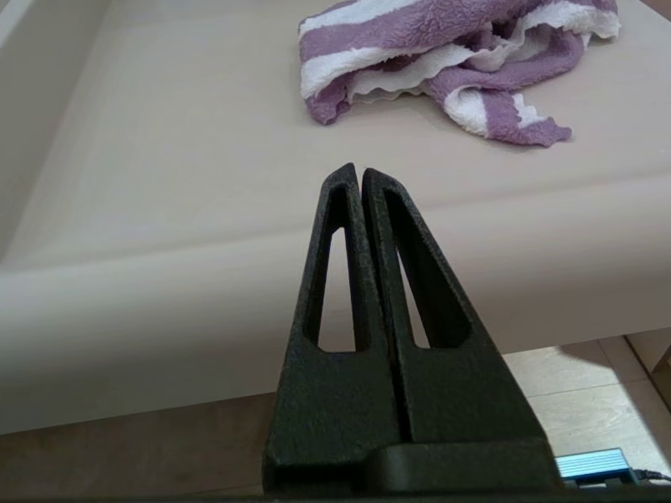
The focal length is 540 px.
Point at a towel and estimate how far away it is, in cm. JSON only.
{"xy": [457, 27], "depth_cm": 26.5}
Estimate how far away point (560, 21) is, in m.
0.288
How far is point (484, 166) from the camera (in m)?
0.248
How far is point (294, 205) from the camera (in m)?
0.239
